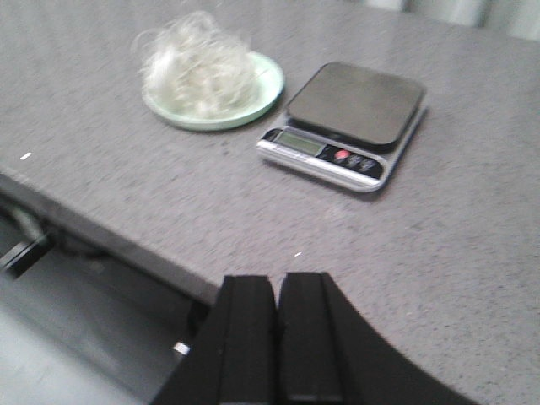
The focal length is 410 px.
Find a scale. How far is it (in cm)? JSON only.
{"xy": [346, 128], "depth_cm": 46.0}
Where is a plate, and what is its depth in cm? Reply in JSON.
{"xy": [271, 78], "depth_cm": 57.7}
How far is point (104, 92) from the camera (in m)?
0.582
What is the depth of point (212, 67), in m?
0.508
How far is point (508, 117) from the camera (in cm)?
53.7
